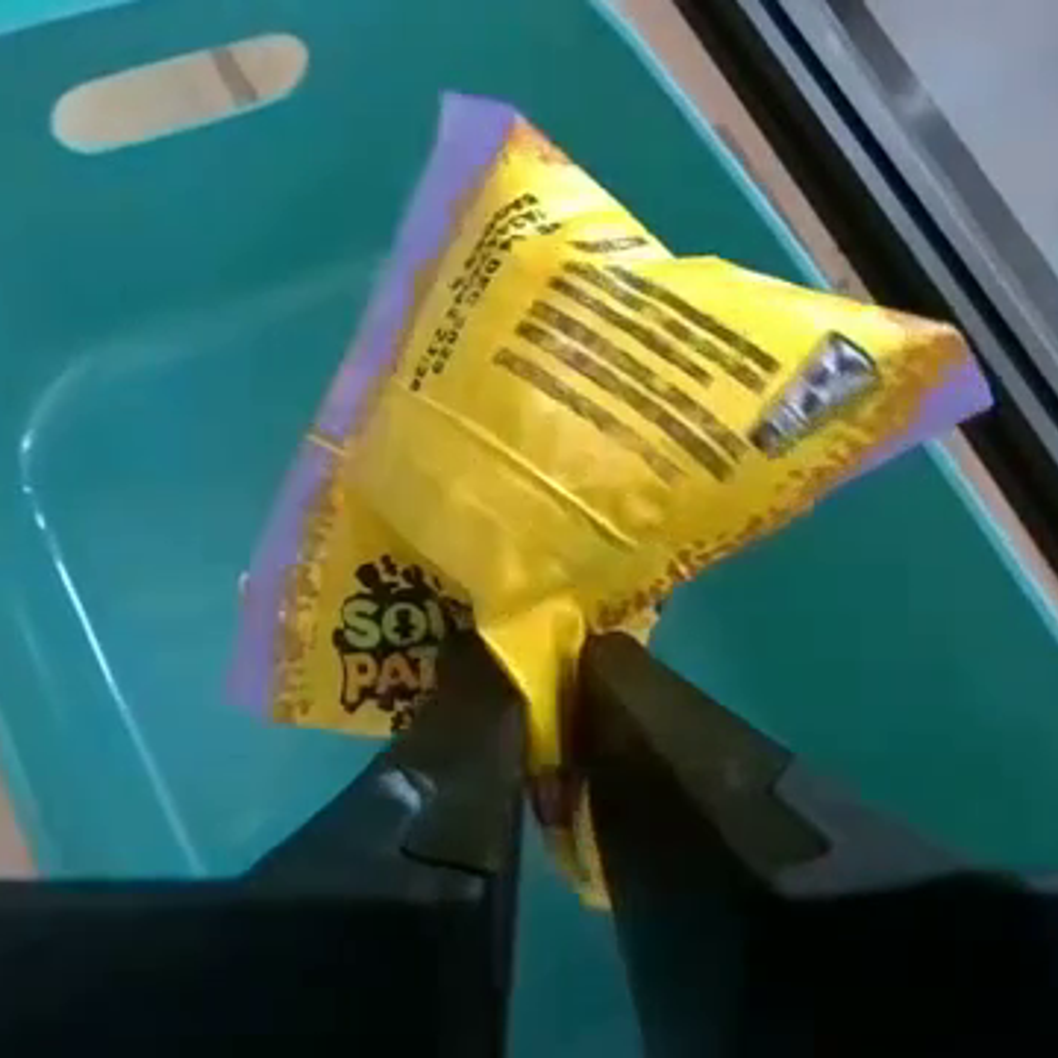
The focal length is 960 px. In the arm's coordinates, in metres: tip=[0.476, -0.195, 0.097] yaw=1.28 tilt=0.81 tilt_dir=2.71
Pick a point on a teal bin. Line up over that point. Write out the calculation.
Teal bin: pixel (133, 501)
Where the gripper would land: (571, 686)
Gap right in the picture ≈ -0.071 m
Gap up in the picture ≈ 0.059 m
Picture right, in the arm's axes = (cos(yaw), sin(yaw)) = (cos(1.28), sin(1.28)) = (0.287, 0.958)
Picture up, in the arm's axes = (-sin(yaw), cos(yaw)) = (-0.958, 0.287)
Move = gap right × picture right + gap up × picture up = -0.071 × (0.287, 0.958) + 0.059 × (-0.958, 0.287) = (-0.077, -0.051) m
Goal = tip + move = (0.476, -0.195) + (-0.077, -0.051) = (0.399, -0.246) m
Distance to move = √((-0.077)² + (-0.051)²) = 0.092 m
Lined up already (within 0.02 m)? 0.092 ≥ 0.02, so no
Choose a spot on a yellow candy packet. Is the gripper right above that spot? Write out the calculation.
Yellow candy packet: pixel (574, 442)
Where the gripper would land: (571, 686)
Gap right in the picture ≈ -0.004 m
Gap up in the picture ≈ 0.018 m
Picture right, in the arm's axes = (cos(yaw), sin(yaw)) = (cos(1.28), sin(1.28)) = (0.287, 0.958)
Picture up, in the arm's axes = (-sin(yaw), cos(yaw)) = (-0.958, 0.287)
Move = gap right × picture right + gap up × picture up = -0.004 × (0.287, 0.958) + 0.018 × (-0.958, 0.287) = (-0.018, 0.001) m
Goal = tip + move = (0.476, -0.195) + (-0.018, 0.001) = (0.458, -0.194) m
Distance to move = √((-0.018)² + 0.001²) = 0.018 m
Lined up (within 0.02 m)? 0.018 < 0.02, so yes
